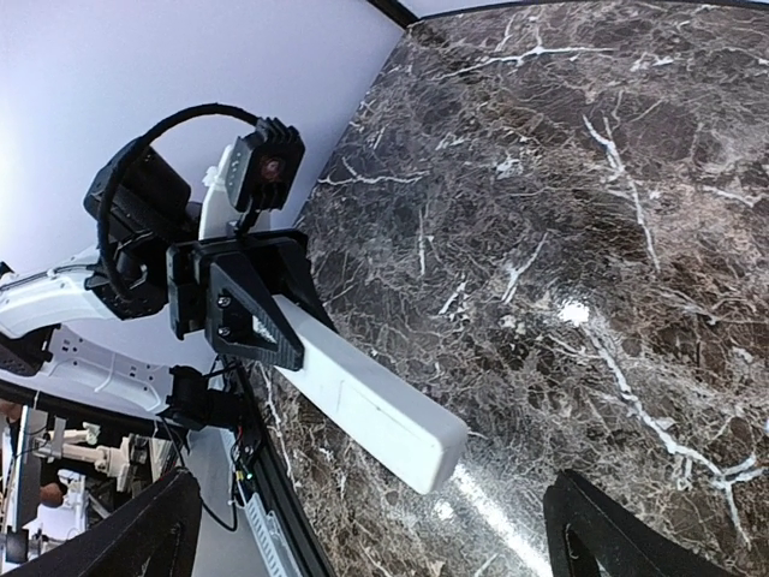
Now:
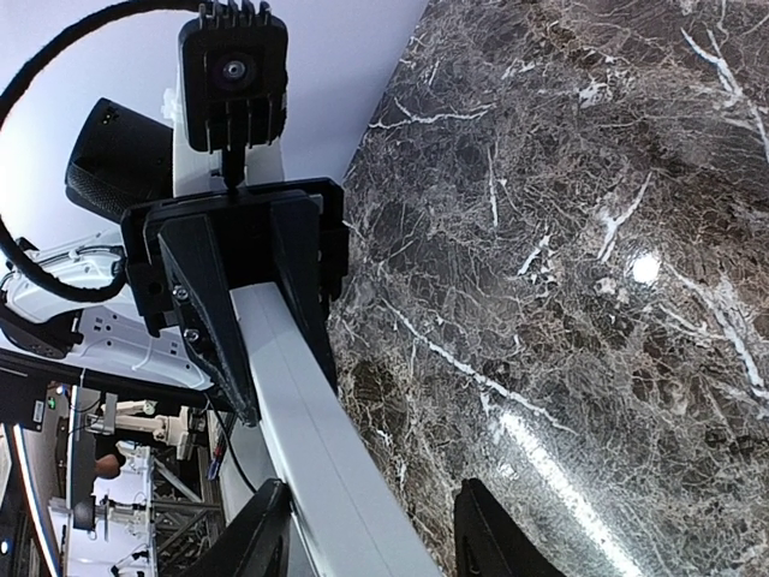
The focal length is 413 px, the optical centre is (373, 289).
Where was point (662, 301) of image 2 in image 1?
[551, 331]
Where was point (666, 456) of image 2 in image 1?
[557, 449]
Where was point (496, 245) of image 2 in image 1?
[422, 290]
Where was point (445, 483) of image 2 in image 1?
[379, 488]
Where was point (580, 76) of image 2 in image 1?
[499, 152]
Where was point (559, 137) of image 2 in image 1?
[477, 203]
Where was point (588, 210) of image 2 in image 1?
[496, 263]
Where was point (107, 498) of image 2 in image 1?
[40, 532]
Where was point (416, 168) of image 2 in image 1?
[358, 223]
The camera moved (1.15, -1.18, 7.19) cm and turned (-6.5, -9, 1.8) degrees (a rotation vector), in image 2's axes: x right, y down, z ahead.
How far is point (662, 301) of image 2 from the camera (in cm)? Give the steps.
Match in image 1: (551, 331)
Lens distortion: too large to triangulate
Depth by eye ≈ 20.5 cm
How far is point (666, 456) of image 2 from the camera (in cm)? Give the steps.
Match in image 1: (557, 449)
Lens distortion: too large to triangulate
Depth by eye ≈ 18.0 cm
